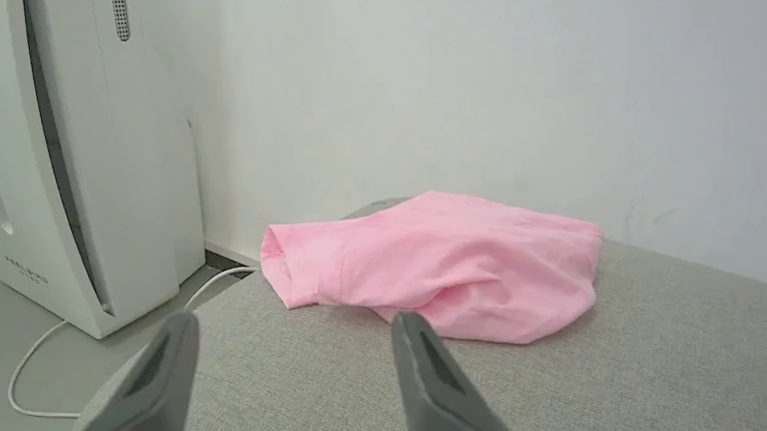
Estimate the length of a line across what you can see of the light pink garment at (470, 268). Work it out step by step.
Actual size ~ 29.9 cm
Edge pixels: (267, 231), (593, 291)
Size in the image = sqrt((593 - 267)**2 + (291 - 231)**2) = 331 px
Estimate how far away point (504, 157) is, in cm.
69.7
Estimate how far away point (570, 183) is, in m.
0.660
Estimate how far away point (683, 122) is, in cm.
55.9
